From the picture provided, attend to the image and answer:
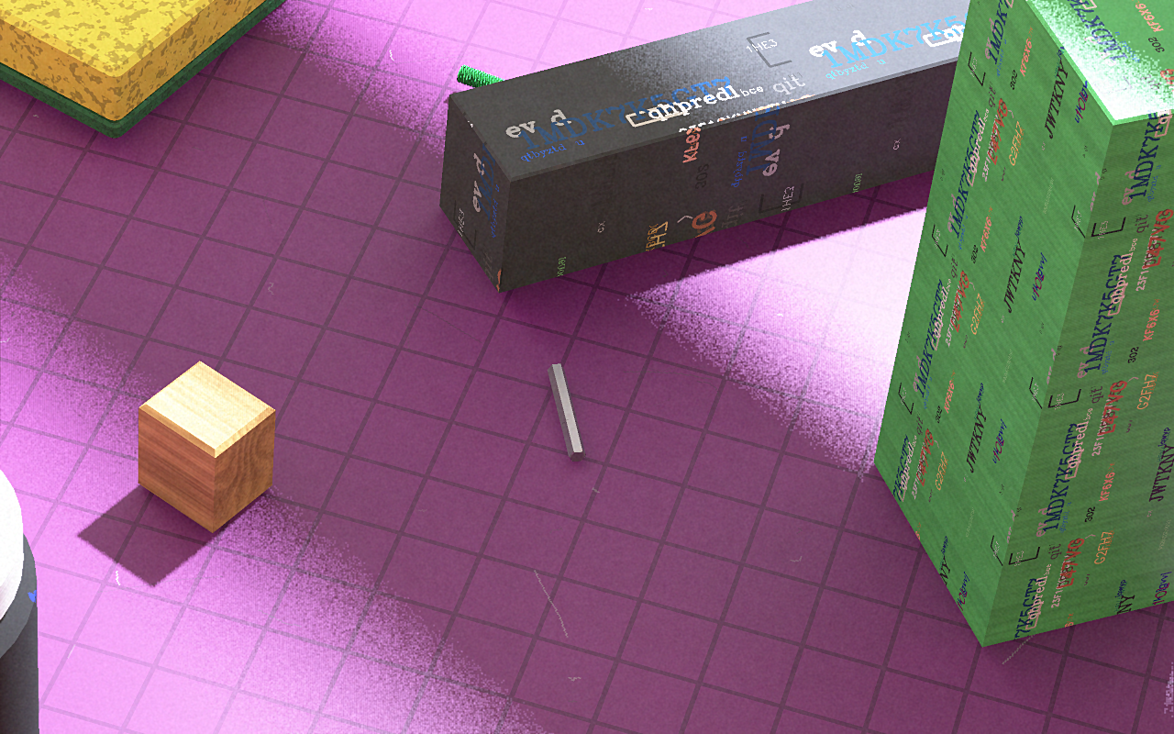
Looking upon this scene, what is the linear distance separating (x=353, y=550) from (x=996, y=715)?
180mm

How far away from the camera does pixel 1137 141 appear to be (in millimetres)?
906

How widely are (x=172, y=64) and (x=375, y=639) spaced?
226 mm

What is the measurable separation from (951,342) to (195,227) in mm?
242

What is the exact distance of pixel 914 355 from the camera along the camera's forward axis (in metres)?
1.034

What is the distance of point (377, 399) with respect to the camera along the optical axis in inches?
42.41

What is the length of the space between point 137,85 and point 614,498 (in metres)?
0.204

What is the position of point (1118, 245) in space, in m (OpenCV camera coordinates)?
(0.130, -0.030, 0.931)

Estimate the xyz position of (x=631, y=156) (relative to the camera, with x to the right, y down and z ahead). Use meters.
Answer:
(0.013, -0.061, 1.098)

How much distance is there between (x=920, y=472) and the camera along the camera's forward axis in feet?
3.434

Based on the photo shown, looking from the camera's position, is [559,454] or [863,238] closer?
[559,454]

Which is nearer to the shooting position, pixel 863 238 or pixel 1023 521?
pixel 1023 521

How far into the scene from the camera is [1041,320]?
956mm

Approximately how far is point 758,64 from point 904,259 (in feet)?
0.242

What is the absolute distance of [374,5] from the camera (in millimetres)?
1201

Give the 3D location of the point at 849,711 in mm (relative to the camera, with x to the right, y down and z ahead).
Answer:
(70, 92, 1011)

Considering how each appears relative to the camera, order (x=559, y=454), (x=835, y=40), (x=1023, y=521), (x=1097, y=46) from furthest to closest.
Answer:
(x=835, y=40) → (x=559, y=454) → (x=1023, y=521) → (x=1097, y=46)

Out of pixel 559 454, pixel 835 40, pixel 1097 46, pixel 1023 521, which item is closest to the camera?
pixel 1097 46

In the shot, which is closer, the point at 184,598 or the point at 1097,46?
the point at 1097,46

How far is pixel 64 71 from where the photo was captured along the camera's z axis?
3.733 feet

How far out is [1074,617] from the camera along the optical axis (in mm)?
1037

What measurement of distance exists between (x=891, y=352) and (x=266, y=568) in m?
0.203

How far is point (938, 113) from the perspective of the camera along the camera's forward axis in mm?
1151
